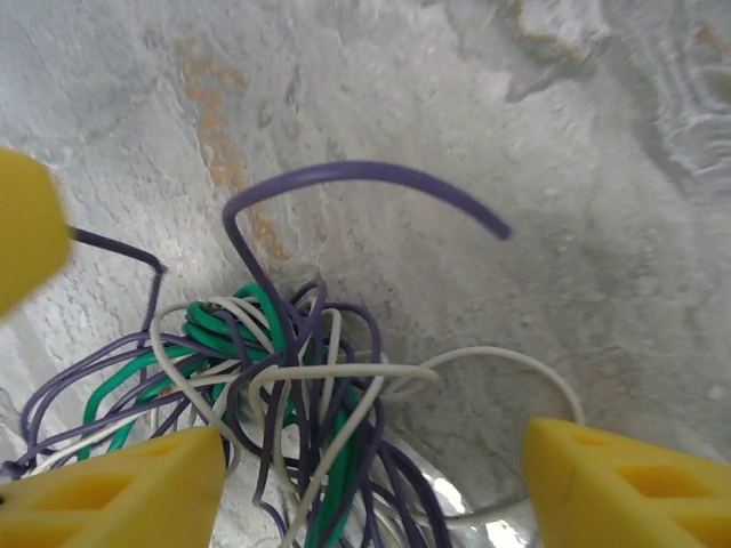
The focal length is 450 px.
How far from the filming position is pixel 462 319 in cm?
10.3

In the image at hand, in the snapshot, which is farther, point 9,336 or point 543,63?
point 9,336

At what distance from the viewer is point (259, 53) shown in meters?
0.119

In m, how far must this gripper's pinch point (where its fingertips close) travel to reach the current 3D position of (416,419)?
0.018

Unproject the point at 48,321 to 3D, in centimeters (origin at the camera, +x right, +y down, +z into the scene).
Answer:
(-10.8, 1.6, 14.9)

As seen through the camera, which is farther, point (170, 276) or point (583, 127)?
point (170, 276)

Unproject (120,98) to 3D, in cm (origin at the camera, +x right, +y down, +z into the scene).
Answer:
(-7.6, -5.4, 13.6)

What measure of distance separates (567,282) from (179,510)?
3.41 inches

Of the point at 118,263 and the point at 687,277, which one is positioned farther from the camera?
the point at 118,263

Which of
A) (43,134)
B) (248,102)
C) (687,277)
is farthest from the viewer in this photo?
(43,134)

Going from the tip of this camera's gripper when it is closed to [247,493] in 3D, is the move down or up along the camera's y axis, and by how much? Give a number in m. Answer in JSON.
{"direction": "down", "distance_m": 0.026}

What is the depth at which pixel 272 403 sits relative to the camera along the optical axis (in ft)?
0.288

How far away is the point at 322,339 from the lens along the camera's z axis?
0.325 feet

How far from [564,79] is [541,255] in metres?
0.038

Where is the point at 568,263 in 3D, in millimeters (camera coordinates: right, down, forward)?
(43, -2, 95)

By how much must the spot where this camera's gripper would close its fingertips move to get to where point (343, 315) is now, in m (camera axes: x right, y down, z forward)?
(-0.007, -0.025, 0.019)

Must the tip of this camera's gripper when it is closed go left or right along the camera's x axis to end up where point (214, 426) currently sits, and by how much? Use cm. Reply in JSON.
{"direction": "left", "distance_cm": 3.3}

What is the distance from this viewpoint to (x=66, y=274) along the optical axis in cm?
14.6

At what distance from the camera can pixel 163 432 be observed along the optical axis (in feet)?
0.386

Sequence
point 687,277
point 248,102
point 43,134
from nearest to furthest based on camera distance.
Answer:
point 687,277, point 248,102, point 43,134

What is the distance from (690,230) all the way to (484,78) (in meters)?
0.053

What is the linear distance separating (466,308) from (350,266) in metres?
0.030

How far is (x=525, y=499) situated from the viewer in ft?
0.325

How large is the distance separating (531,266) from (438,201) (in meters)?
0.026

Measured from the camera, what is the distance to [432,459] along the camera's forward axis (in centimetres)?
10.6

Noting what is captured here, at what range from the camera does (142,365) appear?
10.6 cm
